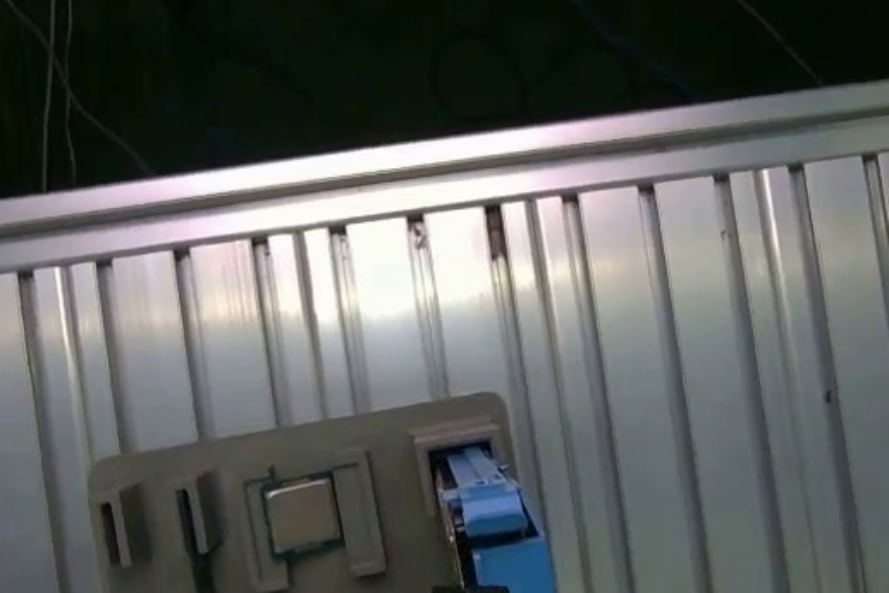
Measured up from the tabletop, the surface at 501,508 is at 16.0 cm.
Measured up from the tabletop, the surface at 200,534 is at 3.1 cm.
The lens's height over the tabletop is 34.8 cm.
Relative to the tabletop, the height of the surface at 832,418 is 0.0 cm.
